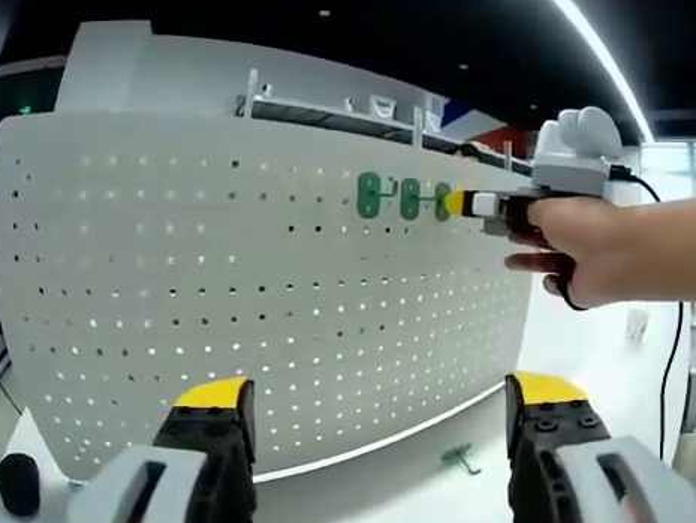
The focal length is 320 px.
From where the camera is, is the surface at <533, 288> the more distant one compared to the surface at <163, 409>?
(A) No
(B) Yes
(B) Yes
From where the camera is, is the surface at <262, 66> the more distant one compared to the surface at <307, 457>?
(A) Yes
(B) No
(A) Yes
From where the camera is, is the surface at <187, 33> the more distant one compared to the surface at <609, 369>?
(A) Yes
(B) No
(A) Yes
